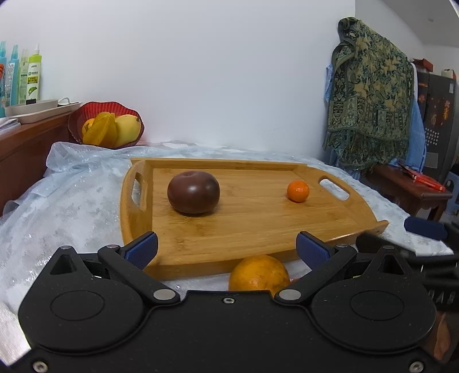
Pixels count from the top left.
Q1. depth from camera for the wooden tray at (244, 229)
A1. I'd estimate 10.0 in.

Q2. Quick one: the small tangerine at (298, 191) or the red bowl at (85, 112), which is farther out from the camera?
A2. The red bowl lies farther out.

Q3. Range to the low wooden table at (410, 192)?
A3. Maybe 21.2 in.

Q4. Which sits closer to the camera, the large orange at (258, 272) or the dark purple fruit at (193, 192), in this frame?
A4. That's the large orange.

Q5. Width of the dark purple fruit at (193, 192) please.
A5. My estimate is 2.6 in.

